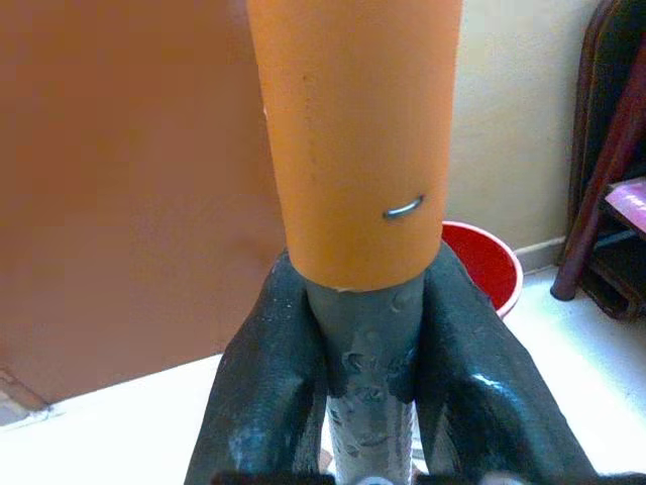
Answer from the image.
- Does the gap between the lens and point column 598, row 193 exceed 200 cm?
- no
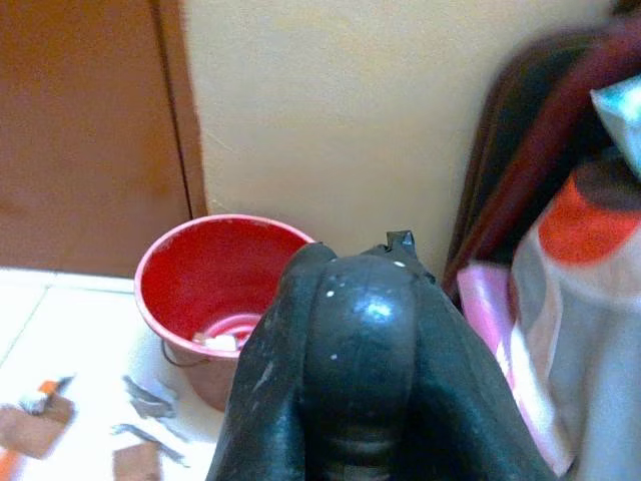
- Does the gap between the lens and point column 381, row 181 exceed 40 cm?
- yes
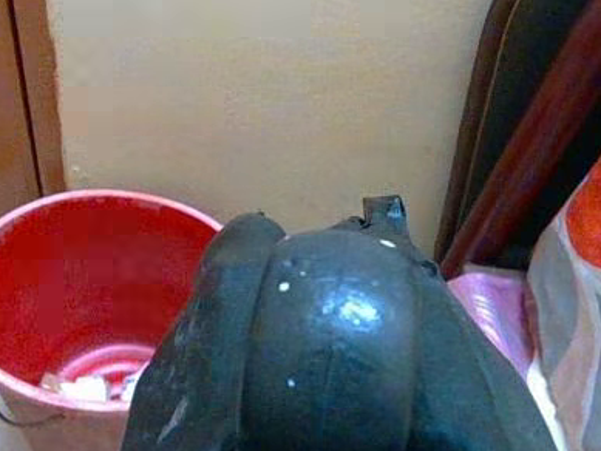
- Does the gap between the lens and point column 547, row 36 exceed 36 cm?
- yes
